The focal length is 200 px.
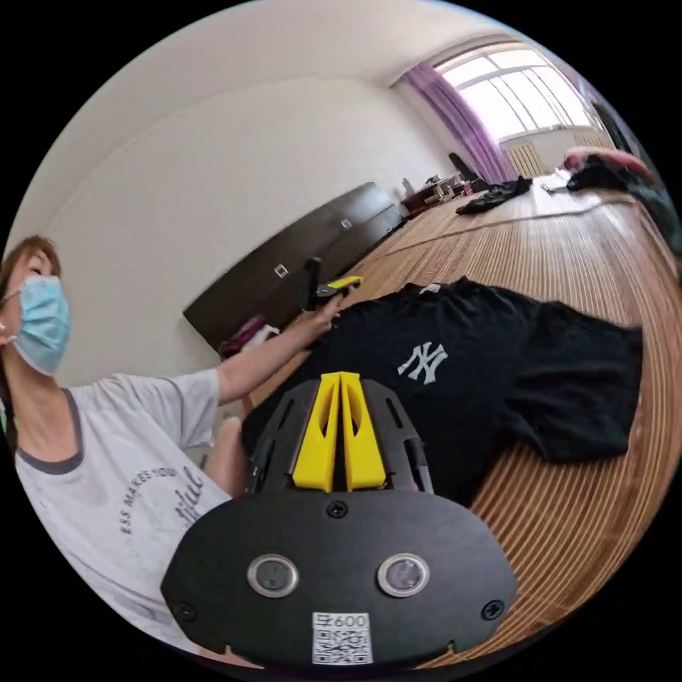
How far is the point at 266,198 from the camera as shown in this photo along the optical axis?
142.7 centimetres

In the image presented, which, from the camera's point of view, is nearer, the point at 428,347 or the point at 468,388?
the point at 468,388

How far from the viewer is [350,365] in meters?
0.535

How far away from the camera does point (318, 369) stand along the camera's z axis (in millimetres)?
625

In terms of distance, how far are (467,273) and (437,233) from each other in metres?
0.581

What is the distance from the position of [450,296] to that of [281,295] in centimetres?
137.8

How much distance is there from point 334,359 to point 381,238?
180.7 cm

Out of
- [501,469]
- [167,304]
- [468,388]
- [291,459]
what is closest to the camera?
[291,459]

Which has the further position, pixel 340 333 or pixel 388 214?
pixel 388 214

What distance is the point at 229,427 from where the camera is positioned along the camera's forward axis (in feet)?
2.308

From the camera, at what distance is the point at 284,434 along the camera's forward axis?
2.87 inches

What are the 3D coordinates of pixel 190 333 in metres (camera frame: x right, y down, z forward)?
(-1.188, -0.141, 1.308)

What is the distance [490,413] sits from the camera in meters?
0.225

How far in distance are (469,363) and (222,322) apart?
160.0 cm

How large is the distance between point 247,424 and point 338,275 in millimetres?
1449

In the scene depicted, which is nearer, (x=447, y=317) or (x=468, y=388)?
(x=468, y=388)

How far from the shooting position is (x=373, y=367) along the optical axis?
0.470 metres

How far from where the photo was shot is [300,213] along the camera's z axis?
1.573m

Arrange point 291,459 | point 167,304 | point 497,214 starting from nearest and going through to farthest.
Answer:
point 291,459
point 497,214
point 167,304

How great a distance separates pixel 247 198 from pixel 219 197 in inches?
10.00

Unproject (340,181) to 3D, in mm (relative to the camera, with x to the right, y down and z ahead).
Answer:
(-6, -1812, 1688)

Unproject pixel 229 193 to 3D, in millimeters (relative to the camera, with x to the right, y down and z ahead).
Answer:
(-984, -1391, 1275)

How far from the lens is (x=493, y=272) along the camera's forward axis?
0.418m
